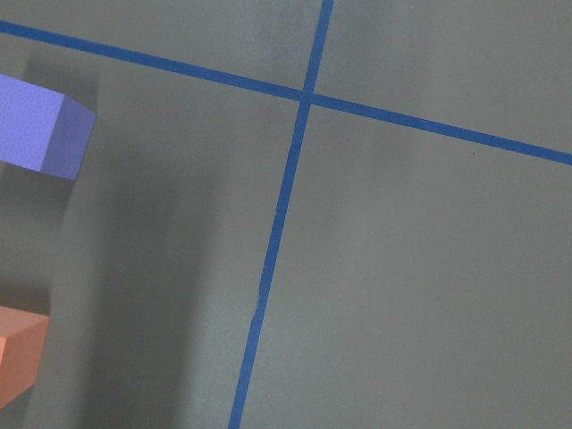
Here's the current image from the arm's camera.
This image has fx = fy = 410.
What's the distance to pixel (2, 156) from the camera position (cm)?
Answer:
30.0 centimetres.
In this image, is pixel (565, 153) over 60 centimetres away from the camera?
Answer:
No
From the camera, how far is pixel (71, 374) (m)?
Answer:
Pixel (71, 374) sits about 0.361 metres away.
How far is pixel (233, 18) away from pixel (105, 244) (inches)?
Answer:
About 9.2 inches, straight-line.
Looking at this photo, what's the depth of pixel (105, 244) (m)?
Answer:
Close to 0.364 metres.
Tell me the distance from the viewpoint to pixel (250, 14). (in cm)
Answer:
Around 37.4 centimetres.
